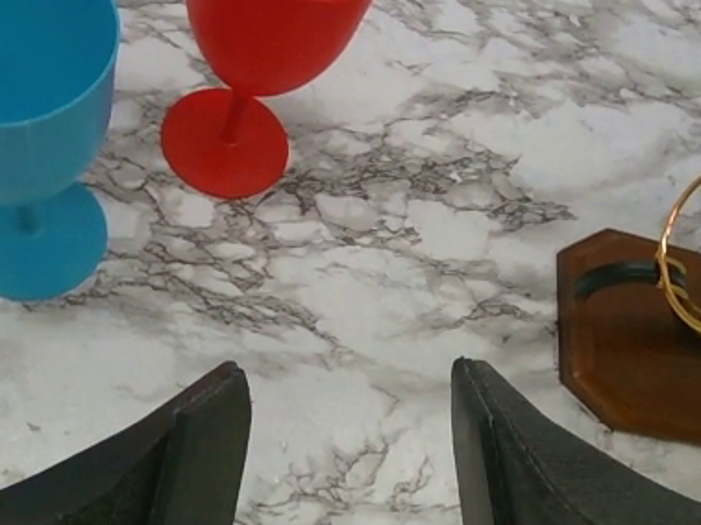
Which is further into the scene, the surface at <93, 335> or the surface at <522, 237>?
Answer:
the surface at <522, 237>
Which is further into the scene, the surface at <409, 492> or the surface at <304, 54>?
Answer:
the surface at <409, 492>
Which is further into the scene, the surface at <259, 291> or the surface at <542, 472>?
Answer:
the surface at <259, 291>
